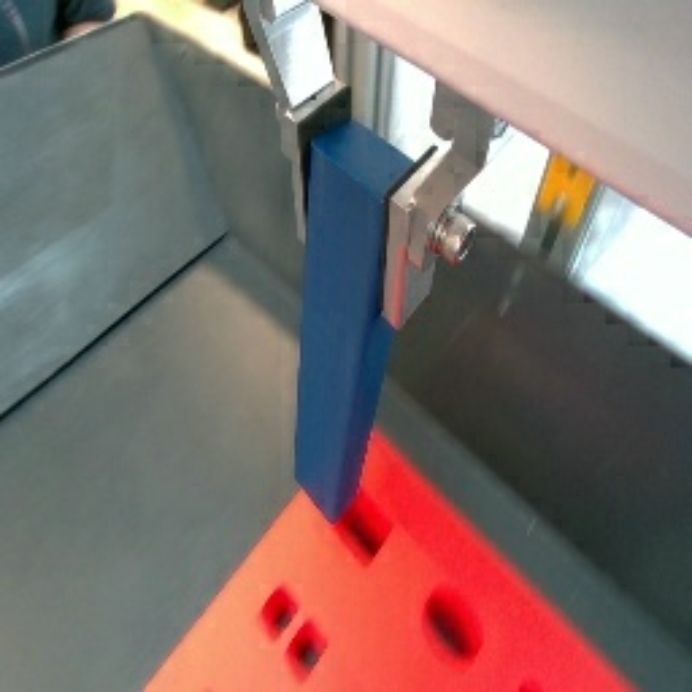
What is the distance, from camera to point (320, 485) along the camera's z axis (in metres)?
0.209

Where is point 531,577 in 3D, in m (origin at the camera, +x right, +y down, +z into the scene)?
(0.151, 0.136, 0.328)

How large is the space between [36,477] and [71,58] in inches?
12.63

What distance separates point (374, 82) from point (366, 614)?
382mm

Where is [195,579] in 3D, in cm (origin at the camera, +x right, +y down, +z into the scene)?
(-11.0, 13.6, 32.4)

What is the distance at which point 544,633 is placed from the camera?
0.867 ft

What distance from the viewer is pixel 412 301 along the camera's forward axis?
13.3cm

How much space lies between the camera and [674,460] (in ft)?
0.886

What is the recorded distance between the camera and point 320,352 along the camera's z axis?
0.538ft

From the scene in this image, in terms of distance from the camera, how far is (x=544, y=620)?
26.8cm

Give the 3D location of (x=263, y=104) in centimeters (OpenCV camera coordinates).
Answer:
(-7.2, -17.6, 40.7)

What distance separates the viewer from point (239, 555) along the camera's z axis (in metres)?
0.333

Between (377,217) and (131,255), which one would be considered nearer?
(377,217)

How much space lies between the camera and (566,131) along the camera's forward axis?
0.067m

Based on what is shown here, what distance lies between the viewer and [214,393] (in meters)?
0.407

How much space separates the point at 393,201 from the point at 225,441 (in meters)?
0.308

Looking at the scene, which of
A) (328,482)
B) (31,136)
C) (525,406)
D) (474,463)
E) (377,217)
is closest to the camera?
(377,217)

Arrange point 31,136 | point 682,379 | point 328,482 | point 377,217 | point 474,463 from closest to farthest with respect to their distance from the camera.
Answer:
1. point 377,217
2. point 328,482
3. point 682,379
4. point 474,463
5. point 31,136

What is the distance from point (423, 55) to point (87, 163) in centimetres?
46.9

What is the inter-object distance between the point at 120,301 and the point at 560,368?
421mm

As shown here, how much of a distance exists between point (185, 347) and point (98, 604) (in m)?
0.189

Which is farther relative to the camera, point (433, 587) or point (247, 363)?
point (247, 363)

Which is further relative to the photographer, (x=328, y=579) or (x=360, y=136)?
(x=328, y=579)
